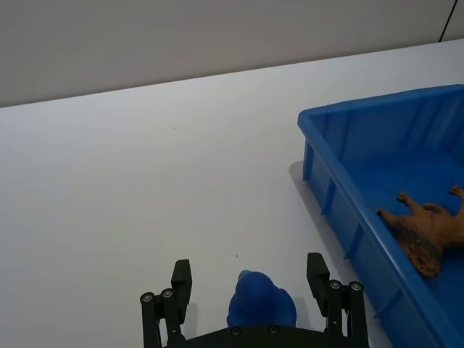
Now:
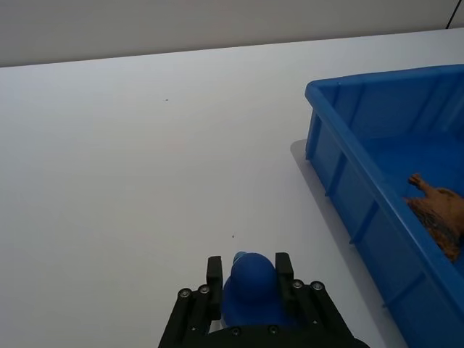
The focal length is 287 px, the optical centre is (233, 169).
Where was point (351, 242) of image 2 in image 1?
[345, 258]
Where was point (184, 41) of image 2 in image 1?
[188, 70]
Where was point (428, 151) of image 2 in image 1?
[418, 168]
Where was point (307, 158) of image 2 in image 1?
[304, 179]
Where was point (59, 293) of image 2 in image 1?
[85, 312]
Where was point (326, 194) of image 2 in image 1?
[322, 213]
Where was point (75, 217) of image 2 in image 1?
[96, 243]
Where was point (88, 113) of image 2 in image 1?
[104, 145]
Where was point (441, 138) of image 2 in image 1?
[432, 153]
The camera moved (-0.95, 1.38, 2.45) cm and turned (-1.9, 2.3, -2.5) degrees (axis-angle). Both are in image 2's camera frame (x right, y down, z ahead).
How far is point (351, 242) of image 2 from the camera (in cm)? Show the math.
Match in image 1: (345, 258)
Lens distortion: small
Without the rotation = (345, 258) rotated by (1.9, -2.3, 2.5) degrees = (327, 251)
Shift in x = 327 - 351 = -24 px
Pixels from centre = 327 - 233 = 94 px
Depth = (focal length * move right - pixels from centre * move ahead) / shift = (287 * (-0.95) - 94 * 2.45) / (-24) = (-272.65 - 230.3) / (-24) = -502.95 / (-24) = 21.0 cm
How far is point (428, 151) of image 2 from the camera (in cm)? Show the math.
Match in image 1: (418, 168)
Lens distortion: small
Without the rotation = (418, 168) rotated by (1.9, -2.3, 2.5) degrees = (402, 166)
Shift in x = 402 - 428 = -26 px
Pixels from centre = 402 - 233 = 169 px
Depth = (focal length * move right - pixels from centre * move ahead) / shift = (287 * (-0.95) - 169 * 2.45) / (-26) = (-272.65 - 414.05) / (-26) = -686.7 / (-26) = 26.4 cm
